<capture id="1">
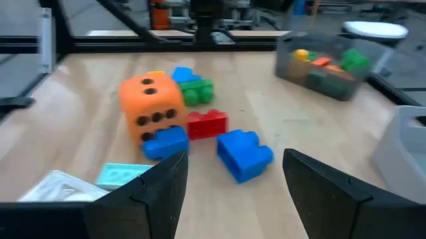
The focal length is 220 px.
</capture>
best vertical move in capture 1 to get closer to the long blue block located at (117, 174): down
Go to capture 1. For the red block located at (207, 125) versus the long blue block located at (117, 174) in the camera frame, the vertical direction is up.
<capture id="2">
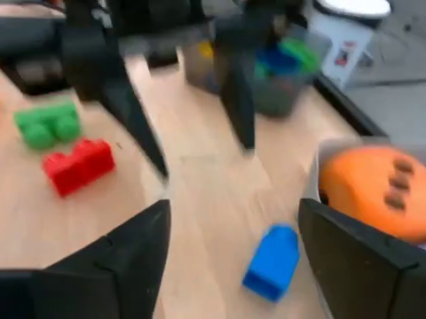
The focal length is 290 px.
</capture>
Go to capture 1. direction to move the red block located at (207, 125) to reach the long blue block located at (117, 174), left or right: left
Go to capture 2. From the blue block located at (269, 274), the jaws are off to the left as seen in the photo.
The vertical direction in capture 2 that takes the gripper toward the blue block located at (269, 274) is down.
